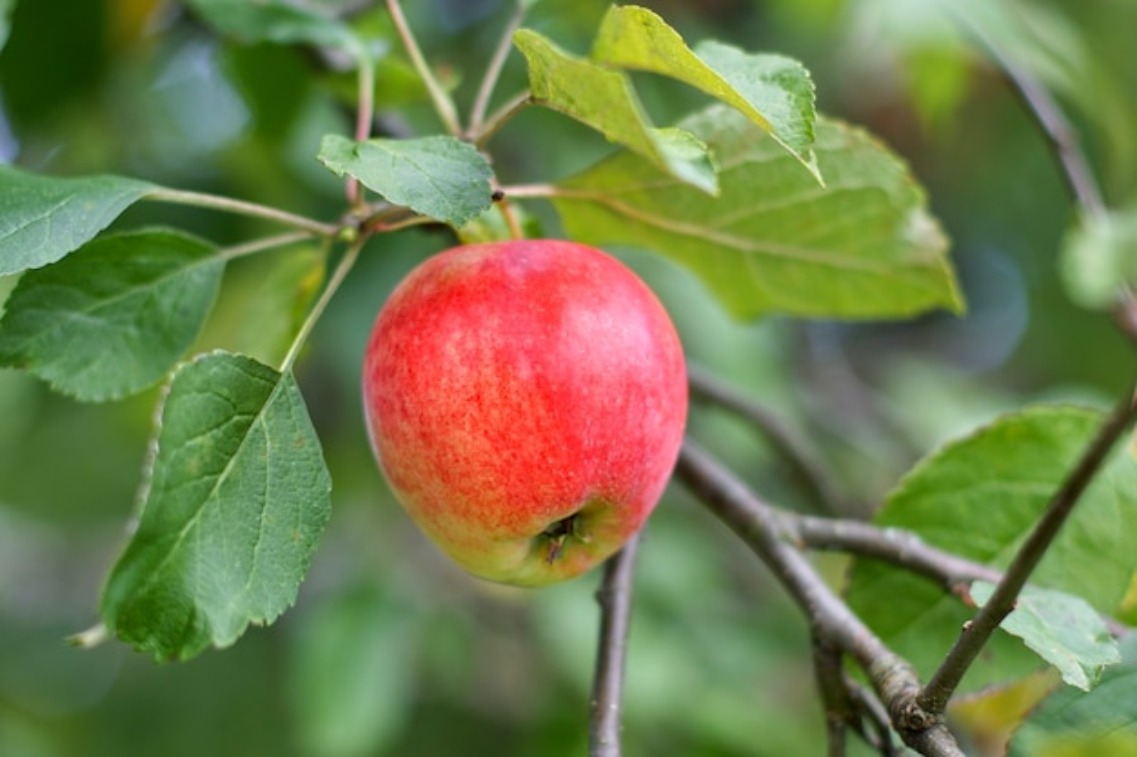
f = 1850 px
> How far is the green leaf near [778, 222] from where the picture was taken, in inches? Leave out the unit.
16.9
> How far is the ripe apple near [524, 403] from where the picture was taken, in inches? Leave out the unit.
13.7
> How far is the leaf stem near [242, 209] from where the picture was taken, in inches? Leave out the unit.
15.3
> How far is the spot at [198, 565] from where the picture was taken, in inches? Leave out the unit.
13.7
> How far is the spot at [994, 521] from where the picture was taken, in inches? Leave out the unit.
16.5
